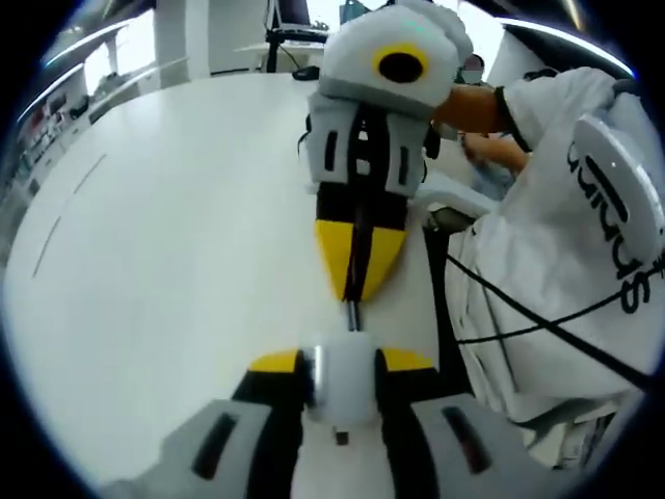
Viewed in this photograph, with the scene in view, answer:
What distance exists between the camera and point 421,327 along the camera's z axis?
0.473ft

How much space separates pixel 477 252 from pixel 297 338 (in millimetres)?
308

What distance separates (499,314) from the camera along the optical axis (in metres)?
0.220

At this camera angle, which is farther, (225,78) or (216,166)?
(225,78)

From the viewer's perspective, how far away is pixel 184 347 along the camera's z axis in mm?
111

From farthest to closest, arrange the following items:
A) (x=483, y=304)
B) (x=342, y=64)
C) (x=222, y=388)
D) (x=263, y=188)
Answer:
1. (x=483, y=304)
2. (x=263, y=188)
3. (x=222, y=388)
4. (x=342, y=64)

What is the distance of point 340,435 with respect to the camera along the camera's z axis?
96mm

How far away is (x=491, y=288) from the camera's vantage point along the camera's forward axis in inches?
9.60

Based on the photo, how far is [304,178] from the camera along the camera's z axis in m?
0.214

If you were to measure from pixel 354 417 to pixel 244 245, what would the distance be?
141 millimetres

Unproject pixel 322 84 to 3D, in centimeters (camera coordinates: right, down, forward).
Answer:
(-0.9, -9.8, 10.4)

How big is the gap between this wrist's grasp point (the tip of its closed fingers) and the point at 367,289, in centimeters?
3.4

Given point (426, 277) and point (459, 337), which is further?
point (459, 337)

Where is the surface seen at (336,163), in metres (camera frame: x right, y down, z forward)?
(0.000, -0.050, 0.121)

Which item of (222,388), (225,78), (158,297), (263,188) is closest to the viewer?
(222,388)

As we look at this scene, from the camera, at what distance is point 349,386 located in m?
0.089

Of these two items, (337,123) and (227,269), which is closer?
(337,123)

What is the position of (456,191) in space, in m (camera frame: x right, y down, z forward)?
(0.244, -0.116, 0.388)

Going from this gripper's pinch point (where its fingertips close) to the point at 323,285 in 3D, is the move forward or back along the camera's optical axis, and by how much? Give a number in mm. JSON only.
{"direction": "forward", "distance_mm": 30}

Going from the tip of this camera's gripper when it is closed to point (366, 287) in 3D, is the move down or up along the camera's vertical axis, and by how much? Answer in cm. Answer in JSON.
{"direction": "up", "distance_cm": 2.7}

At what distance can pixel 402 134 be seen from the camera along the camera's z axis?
4.92 inches

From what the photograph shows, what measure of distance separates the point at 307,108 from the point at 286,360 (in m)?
0.376

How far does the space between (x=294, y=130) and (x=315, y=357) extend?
0.282m

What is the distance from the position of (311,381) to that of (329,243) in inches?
2.94

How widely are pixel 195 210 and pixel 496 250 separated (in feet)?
1.306

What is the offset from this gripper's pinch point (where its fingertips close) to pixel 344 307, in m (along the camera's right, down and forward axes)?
(0.008, -0.010, 0.022)

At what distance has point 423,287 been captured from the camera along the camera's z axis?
6.43 inches
